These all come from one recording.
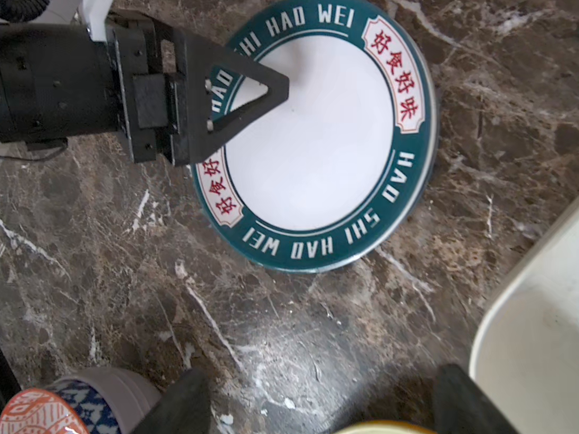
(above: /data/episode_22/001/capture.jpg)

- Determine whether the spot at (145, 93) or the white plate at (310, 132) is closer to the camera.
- The spot at (145, 93).
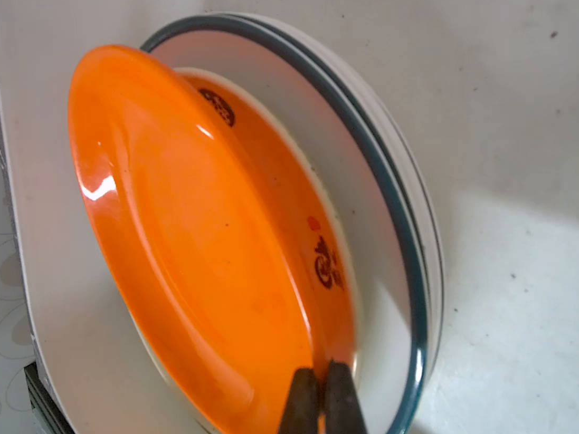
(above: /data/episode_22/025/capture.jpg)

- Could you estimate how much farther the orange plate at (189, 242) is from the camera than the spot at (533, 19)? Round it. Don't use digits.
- Seven centimetres.
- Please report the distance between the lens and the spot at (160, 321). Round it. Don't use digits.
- Nineteen centimetres.
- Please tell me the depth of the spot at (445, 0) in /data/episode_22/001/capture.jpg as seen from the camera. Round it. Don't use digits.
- Twenty-three centimetres.
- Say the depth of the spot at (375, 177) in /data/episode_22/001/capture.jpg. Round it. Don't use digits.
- Twenty-three centimetres.
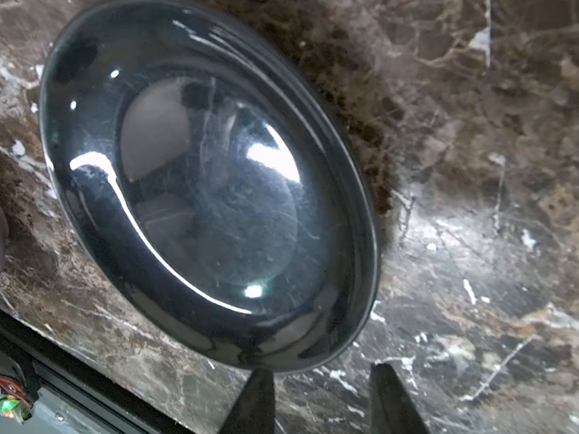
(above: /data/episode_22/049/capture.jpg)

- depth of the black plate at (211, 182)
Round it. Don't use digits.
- Fourteen centimetres.
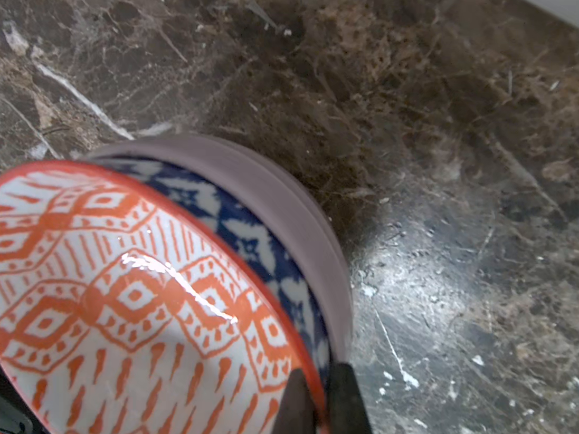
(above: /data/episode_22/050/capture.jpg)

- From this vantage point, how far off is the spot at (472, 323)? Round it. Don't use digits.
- Fifteen centimetres.
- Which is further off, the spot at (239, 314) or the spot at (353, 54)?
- The spot at (239, 314).
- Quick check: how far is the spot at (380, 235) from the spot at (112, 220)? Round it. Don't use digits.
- Eleven centimetres.
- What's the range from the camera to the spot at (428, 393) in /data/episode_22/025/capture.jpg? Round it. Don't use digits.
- Fourteen centimetres.
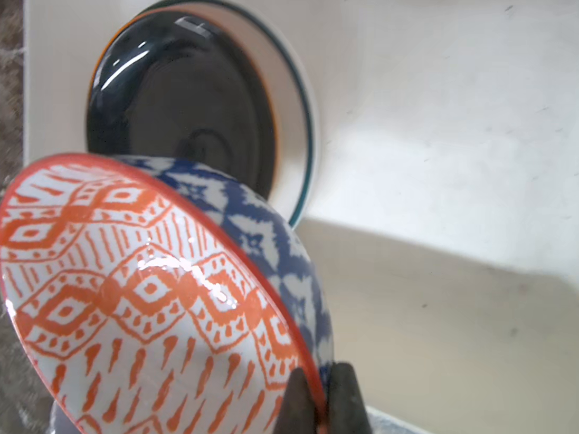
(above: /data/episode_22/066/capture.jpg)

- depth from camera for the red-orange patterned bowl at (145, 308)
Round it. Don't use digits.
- Sixteen centimetres.
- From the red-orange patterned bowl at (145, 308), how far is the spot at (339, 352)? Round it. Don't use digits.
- Sixteen centimetres.
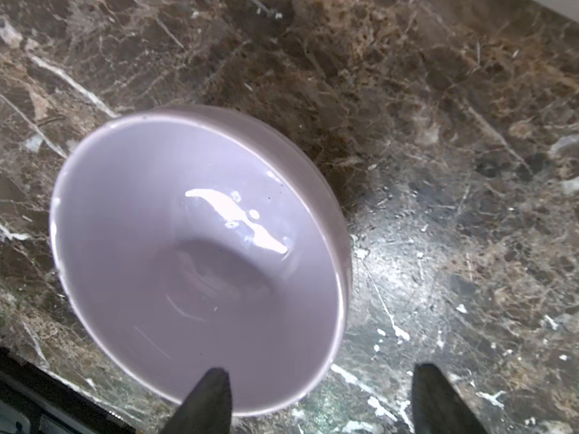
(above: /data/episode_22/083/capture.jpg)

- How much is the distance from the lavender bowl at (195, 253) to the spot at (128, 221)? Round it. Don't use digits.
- Four centimetres.
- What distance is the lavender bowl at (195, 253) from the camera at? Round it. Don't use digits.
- Eighteen centimetres.
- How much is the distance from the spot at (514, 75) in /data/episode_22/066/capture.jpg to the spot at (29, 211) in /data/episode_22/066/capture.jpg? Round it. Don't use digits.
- Twenty-three centimetres.
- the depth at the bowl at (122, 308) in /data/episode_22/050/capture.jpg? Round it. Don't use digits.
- Sixteen centimetres.
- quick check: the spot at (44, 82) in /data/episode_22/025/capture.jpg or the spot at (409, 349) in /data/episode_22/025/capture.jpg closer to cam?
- The spot at (409, 349) in /data/episode_22/025/capture.jpg.
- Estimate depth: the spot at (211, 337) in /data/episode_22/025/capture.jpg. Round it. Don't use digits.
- Seventeen centimetres.
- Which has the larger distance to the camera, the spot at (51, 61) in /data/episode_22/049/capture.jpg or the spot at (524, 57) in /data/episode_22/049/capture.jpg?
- The spot at (51, 61) in /data/episode_22/049/capture.jpg.
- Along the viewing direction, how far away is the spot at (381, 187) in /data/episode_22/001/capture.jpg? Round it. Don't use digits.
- Twenty-two centimetres.
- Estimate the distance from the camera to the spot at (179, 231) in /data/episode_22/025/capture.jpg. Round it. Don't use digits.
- Sixteen centimetres.
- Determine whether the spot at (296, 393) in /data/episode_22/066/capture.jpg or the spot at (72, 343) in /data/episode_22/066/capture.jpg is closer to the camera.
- The spot at (296, 393) in /data/episode_22/066/capture.jpg.
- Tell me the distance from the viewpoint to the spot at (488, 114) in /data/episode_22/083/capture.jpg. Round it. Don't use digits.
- Fourteen centimetres.
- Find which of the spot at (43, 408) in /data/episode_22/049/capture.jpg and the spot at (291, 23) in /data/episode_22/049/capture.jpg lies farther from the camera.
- The spot at (43, 408) in /data/episode_22/049/capture.jpg.
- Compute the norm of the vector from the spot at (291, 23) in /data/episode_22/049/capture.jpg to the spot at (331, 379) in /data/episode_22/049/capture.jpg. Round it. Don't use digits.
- Fifteen centimetres.
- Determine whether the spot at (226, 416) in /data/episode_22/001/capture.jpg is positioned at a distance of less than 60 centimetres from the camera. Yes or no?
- Yes.
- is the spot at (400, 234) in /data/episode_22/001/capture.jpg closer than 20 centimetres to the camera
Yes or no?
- No.
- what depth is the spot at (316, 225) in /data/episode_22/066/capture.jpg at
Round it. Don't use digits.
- Twenty-five centimetres.
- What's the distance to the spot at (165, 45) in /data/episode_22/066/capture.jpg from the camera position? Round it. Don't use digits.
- Twenty-two centimetres.
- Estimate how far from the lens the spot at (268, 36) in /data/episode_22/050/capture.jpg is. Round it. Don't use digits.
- Fourteen centimetres.
